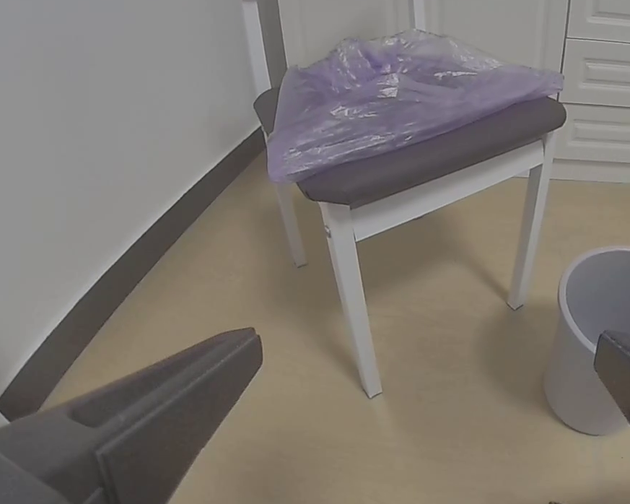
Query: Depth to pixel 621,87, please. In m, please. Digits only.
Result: 0.685
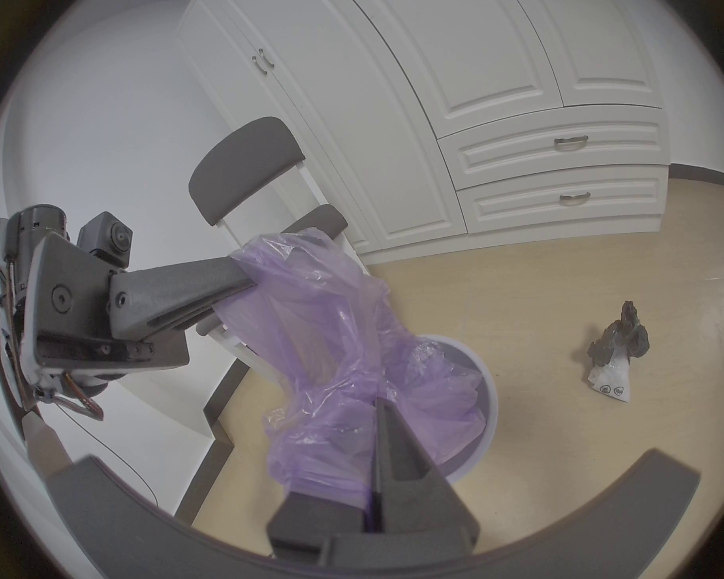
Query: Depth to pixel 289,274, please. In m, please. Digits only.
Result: 0.081
